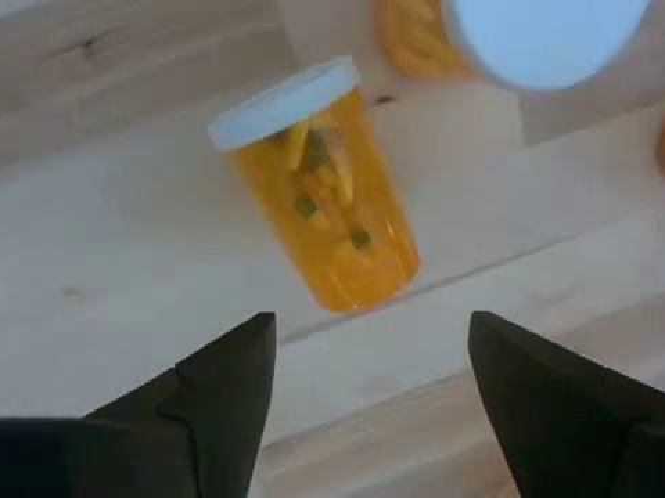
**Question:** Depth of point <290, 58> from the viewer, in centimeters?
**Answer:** Roughly 14.6 cm

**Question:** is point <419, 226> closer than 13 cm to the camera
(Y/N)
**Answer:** N

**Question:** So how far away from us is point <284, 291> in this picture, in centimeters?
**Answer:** Roughly 17.2 cm

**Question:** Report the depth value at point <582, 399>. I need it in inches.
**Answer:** Roughly 2.6 in

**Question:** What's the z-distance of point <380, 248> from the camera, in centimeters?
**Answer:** Roughly 13.3 cm

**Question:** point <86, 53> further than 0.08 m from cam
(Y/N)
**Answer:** Y

